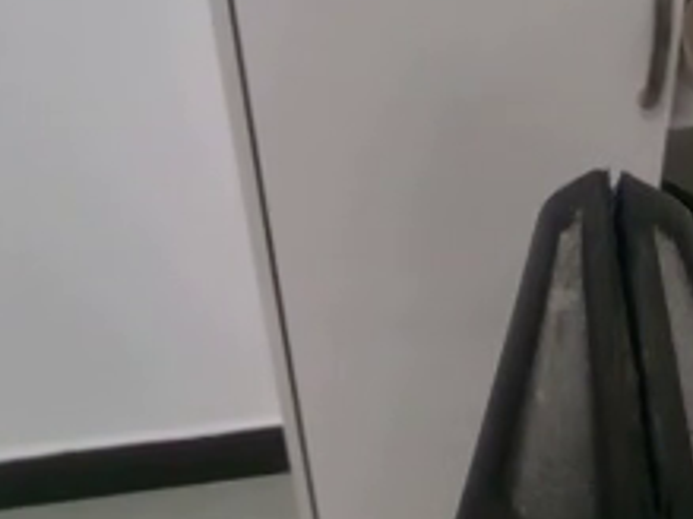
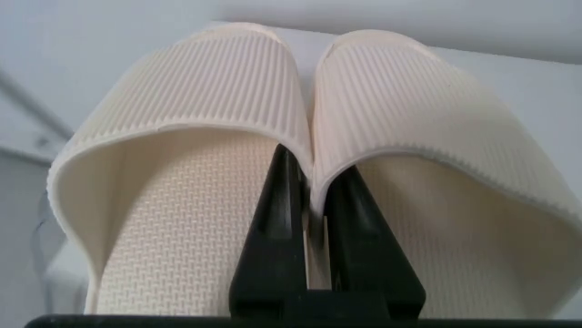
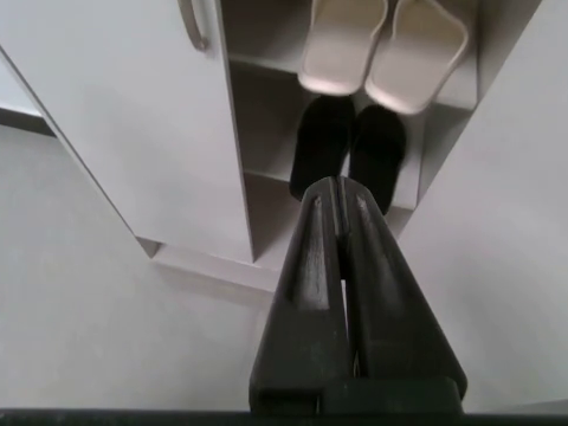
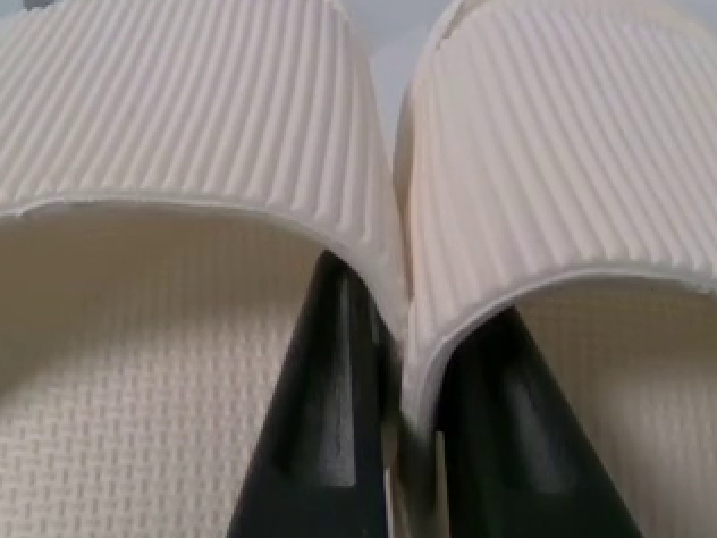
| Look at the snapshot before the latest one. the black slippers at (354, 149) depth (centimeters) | 61.3 |
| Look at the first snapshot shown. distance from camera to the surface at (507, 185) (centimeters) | 56.4 |
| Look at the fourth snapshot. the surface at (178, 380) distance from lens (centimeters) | 21.1 |
